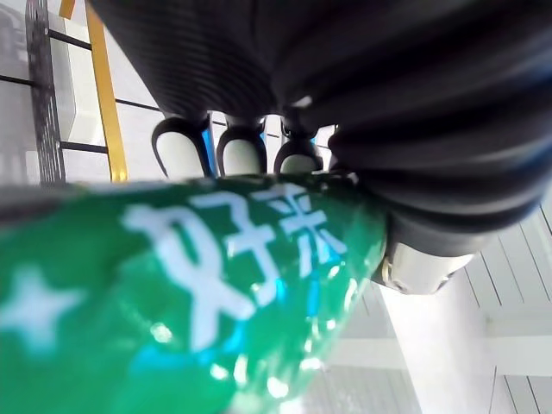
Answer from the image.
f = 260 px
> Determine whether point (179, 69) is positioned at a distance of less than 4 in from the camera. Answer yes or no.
yes
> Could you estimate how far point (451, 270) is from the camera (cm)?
Looks like 8.2 cm.
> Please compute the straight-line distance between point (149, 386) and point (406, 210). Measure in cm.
About 6.5 cm.
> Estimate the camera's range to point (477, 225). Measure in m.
Around 0.062 m.
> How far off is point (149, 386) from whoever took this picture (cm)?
4.2 cm or so.
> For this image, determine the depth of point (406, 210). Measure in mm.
About 67 mm.
